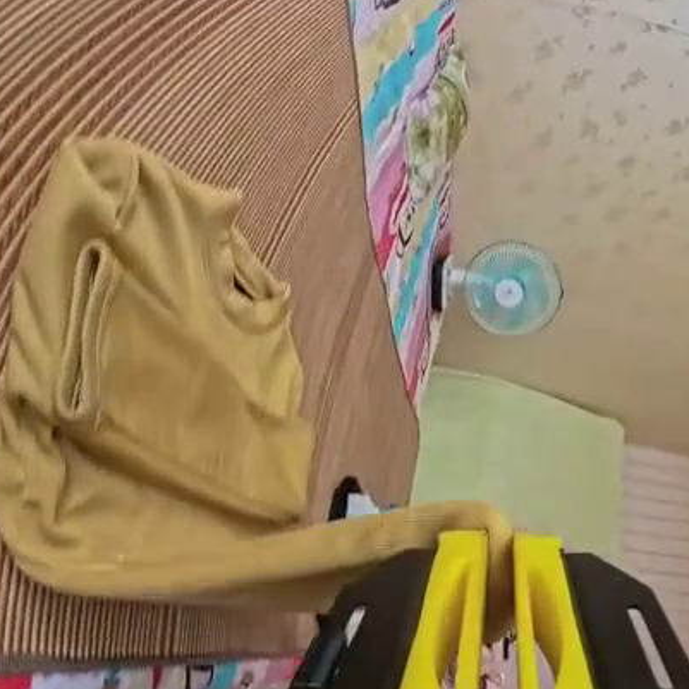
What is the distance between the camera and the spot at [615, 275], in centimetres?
178.5 centimetres
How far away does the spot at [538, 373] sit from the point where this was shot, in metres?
2.463 metres
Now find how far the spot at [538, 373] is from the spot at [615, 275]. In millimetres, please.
821 millimetres
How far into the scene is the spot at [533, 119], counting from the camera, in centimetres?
144.7 centimetres
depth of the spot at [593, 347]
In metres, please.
2.156 metres
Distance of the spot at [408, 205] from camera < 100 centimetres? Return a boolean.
false
